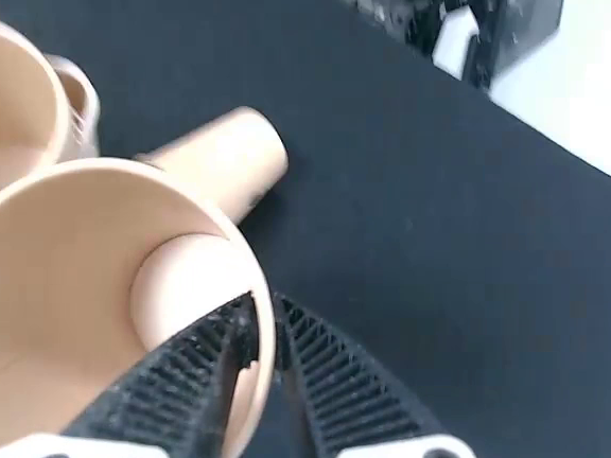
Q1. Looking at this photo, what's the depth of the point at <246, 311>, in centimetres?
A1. 12.3

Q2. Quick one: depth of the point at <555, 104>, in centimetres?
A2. 103.8

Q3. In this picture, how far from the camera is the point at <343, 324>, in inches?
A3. 14.5

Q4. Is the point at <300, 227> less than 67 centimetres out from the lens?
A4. Yes.

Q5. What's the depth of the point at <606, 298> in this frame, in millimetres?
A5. 461

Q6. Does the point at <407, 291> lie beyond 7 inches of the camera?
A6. Yes.

